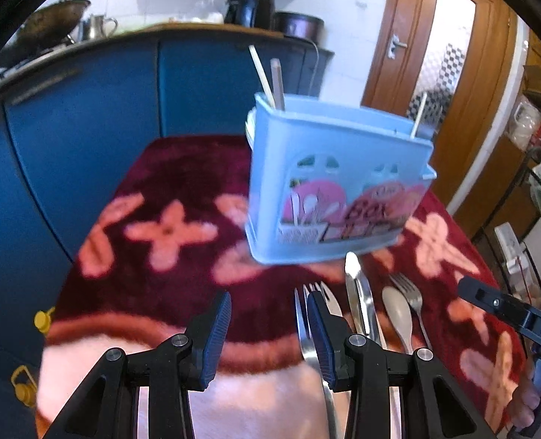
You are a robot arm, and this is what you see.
Of the two, point 347,334 and point 131,298, the farther is point 131,298.
The camera's distance to point 221,46 comes out to 54.6 cm.
The 3D distance between point 131,298 and point 313,281 comes to 16.1 cm.
In this photo, of point 244,79 and point 381,179, the more distant one is point 244,79.
The Euclidean distance from point 221,46 to point 381,179 measures 67.0 cm.
